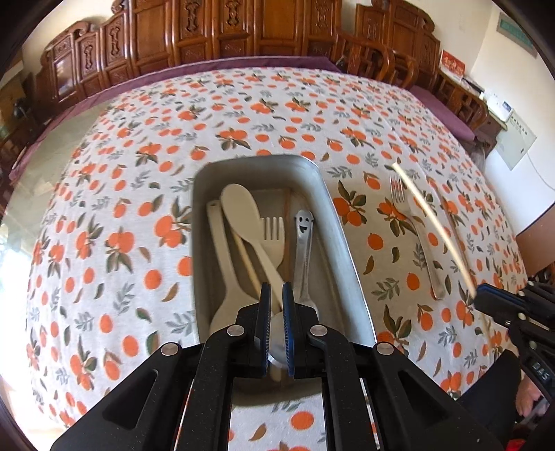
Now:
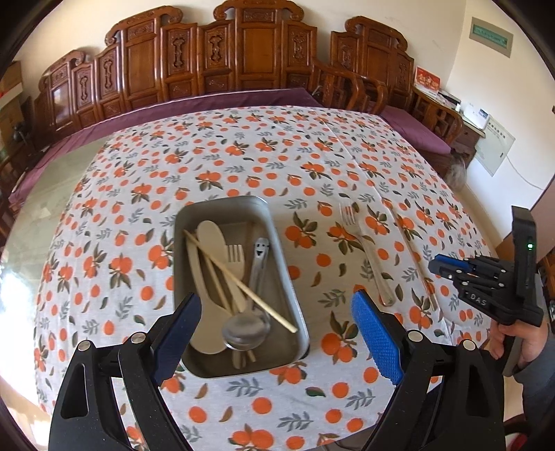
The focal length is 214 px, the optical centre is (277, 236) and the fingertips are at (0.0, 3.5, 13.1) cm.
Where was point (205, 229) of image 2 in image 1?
[233, 196]
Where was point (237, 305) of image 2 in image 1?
[277, 296]
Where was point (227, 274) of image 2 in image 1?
[262, 255]
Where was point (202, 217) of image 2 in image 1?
[229, 179]
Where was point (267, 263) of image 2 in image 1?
[312, 242]
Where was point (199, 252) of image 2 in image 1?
[226, 225]
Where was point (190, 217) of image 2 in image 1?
[213, 179]
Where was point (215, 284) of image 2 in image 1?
[247, 268]
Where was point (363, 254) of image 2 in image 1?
[415, 238]
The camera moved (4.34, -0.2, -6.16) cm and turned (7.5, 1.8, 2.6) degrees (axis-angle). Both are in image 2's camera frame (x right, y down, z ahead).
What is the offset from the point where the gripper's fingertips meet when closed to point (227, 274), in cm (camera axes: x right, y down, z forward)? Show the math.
In image 1: (262, 255)
Lens distortion: too large to triangulate
Depth by eye ≈ 24.9 cm
Right of the camera ≈ -6.0 cm
Down from the camera ≈ 4.6 cm
From the fingertips = (right, down, depth) − fingertips = (-6.0, 4.6, 24.9) − (0.0, 3.5, 13.1) = (-6.0, 1.1, 11.8) cm
Would the fingertips close on that exact spot? no
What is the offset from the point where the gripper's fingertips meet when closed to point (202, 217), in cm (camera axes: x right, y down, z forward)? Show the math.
In image 1: (229, 179)
Lens distortion: too large to triangulate
Depth by eye ≈ 28.3 cm
Right of the camera ≈ -10.3 cm
Down from the camera ≈ -2.6 cm
From the fingertips = (right, down, depth) − fingertips = (-10.3, -2.6, 28.3) − (0.0, 3.5, 13.1) = (-10.3, -6.1, 15.2) cm
Would the fingertips close on that exact spot? no
